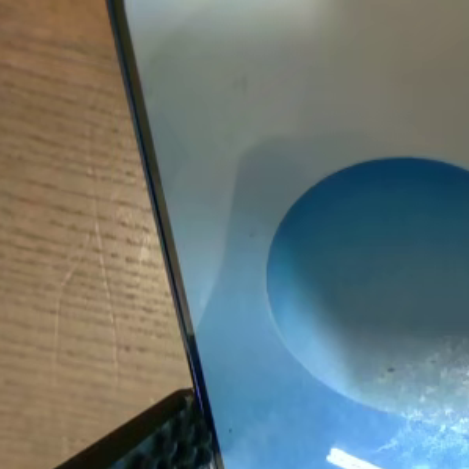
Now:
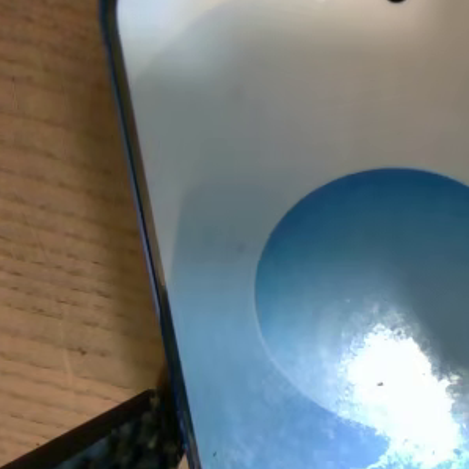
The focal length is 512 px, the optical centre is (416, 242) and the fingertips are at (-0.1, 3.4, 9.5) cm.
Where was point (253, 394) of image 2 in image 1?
[268, 376]
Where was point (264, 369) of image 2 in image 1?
[278, 353]
